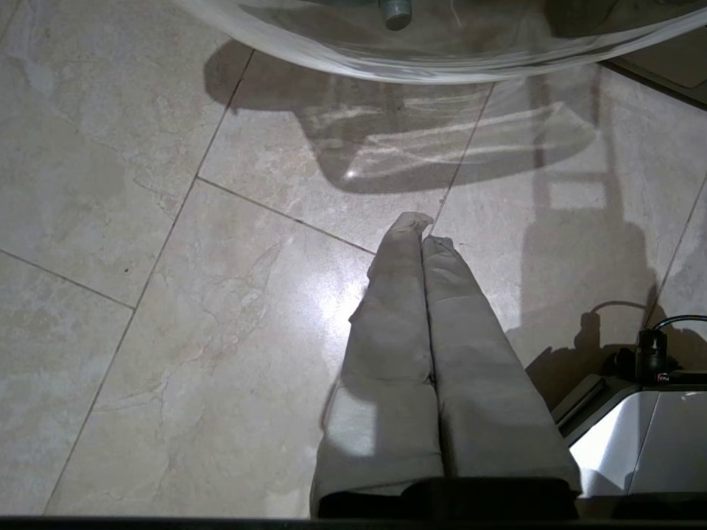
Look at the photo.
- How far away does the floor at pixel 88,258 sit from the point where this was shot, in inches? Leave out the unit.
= 25.5
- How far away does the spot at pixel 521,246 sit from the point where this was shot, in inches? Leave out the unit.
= 25.3
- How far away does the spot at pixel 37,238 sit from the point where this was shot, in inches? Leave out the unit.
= 25.6
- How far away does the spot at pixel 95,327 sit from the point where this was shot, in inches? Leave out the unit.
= 25.4
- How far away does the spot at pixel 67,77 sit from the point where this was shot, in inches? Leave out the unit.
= 25.8
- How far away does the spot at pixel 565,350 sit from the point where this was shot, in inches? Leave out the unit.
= 24.9
